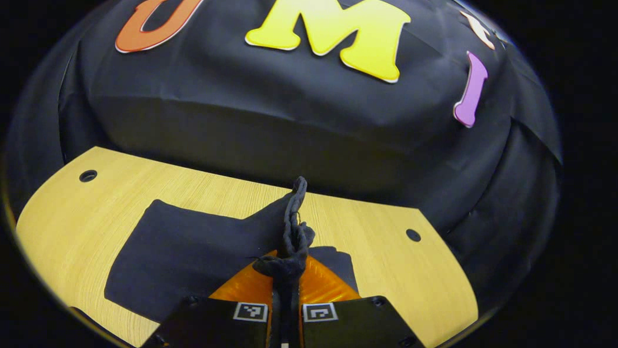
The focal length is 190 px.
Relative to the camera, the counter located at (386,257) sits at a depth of 13.7 inches.
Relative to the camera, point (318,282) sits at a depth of 3.5 inches.
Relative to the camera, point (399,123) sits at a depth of 16.4 inches.
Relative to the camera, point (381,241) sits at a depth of 15.2 inches.
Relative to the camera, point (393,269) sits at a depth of 12.5 inches.
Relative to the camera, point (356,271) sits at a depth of 11.5 inches.
